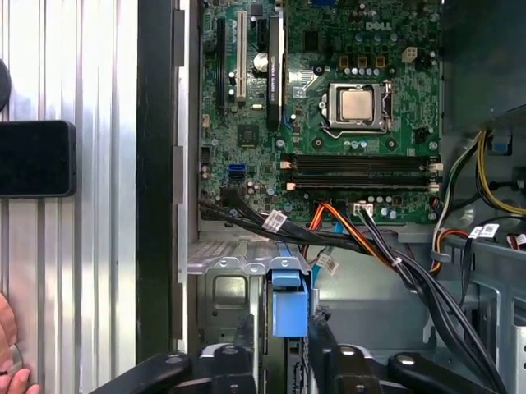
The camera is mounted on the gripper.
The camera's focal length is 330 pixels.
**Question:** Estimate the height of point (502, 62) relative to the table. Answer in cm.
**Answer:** 9.2 cm.

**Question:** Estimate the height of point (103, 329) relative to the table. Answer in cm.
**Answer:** 0.0 cm.

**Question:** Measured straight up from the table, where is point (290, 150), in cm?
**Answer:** 1.7 cm.

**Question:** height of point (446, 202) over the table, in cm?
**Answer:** 2.4 cm.

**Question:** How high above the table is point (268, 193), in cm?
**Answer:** 2.3 cm.

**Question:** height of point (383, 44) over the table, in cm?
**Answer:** 1.6 cm.

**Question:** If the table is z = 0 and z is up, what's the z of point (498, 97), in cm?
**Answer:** 8.8 cm.

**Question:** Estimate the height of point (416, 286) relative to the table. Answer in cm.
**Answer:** 7.8 cm.

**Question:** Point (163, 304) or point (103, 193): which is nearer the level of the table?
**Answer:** Point (103, 193).

